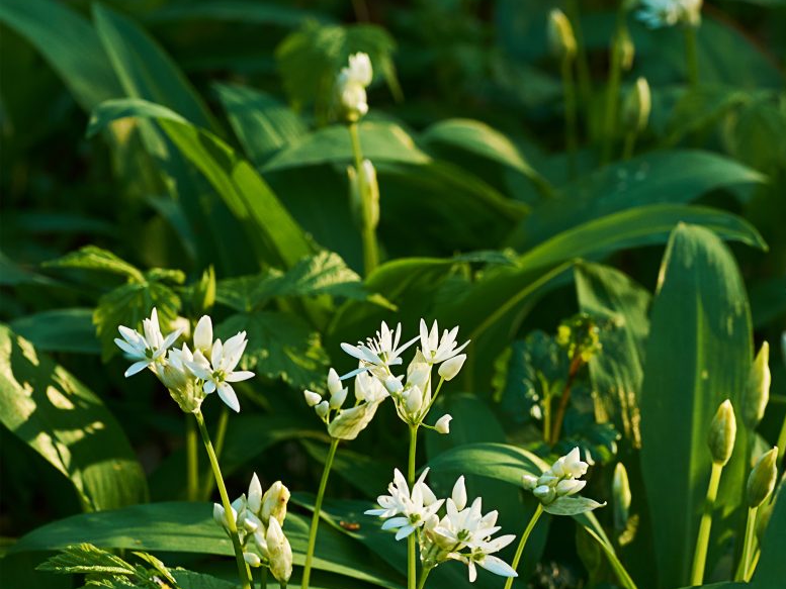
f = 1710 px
Distance (the broad green leaf at <690, 393>, the green stem at <230, 528>) ... 21.3 cm.
nearer to lens (the green stem at <230, 528> / the broad green leaf at <690, 393>) ... The green stem.
point <226, 368> depth value ... 54.8 cm.
depth margin point <340, 217> over point <60, 414> ... 17.5 cm.
the cluster of white petals at <446, 527> camera depth ... 51.9 cm.
distance camera to point <575, 414> ... 67.7 cm.
estimated 3D distance, point <60, 414> to the cluster of white petals at <446, 527> ... 23.1 cm.
Euclidean point <340, 217>–point <226, 368> ... 31.6 cm.
